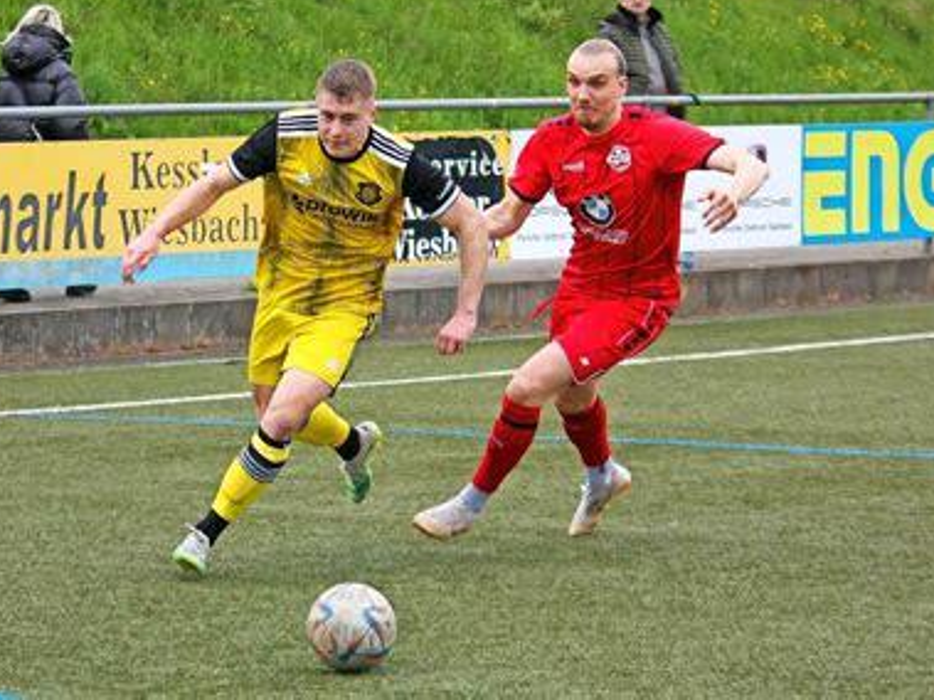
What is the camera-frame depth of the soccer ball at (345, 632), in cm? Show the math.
Edges: (304, 627), (397, 627)
Real size parallel to the image plane ≈ 24.1 cm
Size in the image = 397 − 304 = 93 px
Focal length ≈ 2920 px
Distance from the camera = focal length × real size ÷ size in the image = 2920 × 24.1 ÷ 93 = 756.7 cm
